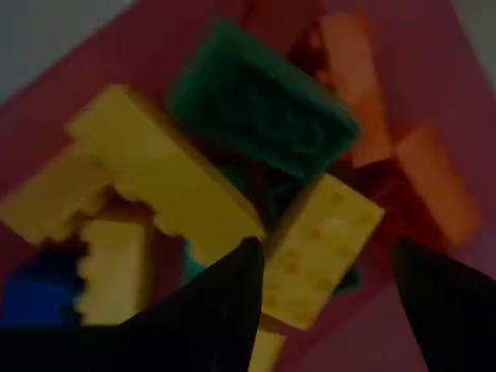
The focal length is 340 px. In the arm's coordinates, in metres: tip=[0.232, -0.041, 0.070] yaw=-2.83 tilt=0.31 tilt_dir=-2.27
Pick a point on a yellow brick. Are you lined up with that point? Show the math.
Yellow brick: pixel (317, 252)
Spot straight below the gripper: (305, 225)
Gap right in the image ≈ 0.006 m
Gap up in the image ≈ -0.012 m
Image right, in the arm's axes = (cos(yaw), sin(yaw)) = (cos(-2.83), sin(-2.83)) = (-0.952, -0.307)
Image up, in the arm's axes = (-sin(yaw), cos(yaw)) = (0.307, -0.952)
Move = gap right × image right + gap up × image up = 0.006 × (-0.952, -0.307) + (-0.012) × (0.307, -0.952) = (-0.009, 0.010) m
New position = tip + move = (0.232, -0.041) + (-0.009, 0.010) = (0.223, -0.031) m
Length of the move = √((-0.009)² + 0.010²) = 0.013 m
Lined up (within 0.02 m)? 0.013 < 0.02, so yes
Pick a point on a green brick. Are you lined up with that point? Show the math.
Green brick: pixel (261, 100)
Spot straight below the gripper: (305, 225)
Gap right in the image ≈ -0.019 m
Gap up in the image ≈ 0.048 m
Image right, in the arm's axes = (cos(yaw), sin(yaw)) = (cos(-2.83), sin(-2.83)) = (-0.952, -0.307)
Image up, in the arm's axes = (-sin(yaw), cos(yaw)) = (0.307, -0.952)
Move = gap right × image right + gap up × image up = -0.019 × (-0.952, -0.307) + 0.048 × (0.307, -0.952) = (0.033, -0.040) m
New position = tip + move = (0.232, -0.041) + (0.033, -0.040) = (0.265, -0.081) m
Length of the move = √(0.033² + (-0.040)²) = 0.052 m
Lined up (within 0.02 m)? 0.052 ≥ 0.02, so no
